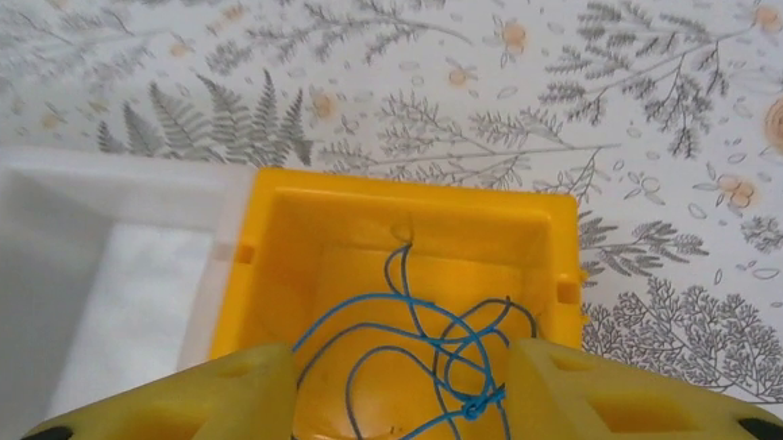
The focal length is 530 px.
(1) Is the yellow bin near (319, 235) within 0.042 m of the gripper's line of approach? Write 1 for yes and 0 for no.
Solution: 0
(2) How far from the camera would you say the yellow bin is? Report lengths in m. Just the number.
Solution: 0.243
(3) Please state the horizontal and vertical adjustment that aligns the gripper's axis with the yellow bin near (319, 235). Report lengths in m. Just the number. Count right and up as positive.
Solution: (-0.035, -0.061)
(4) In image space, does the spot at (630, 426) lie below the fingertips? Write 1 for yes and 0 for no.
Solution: 1
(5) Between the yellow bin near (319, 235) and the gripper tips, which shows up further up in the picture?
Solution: the yellow bin near (319, 235)
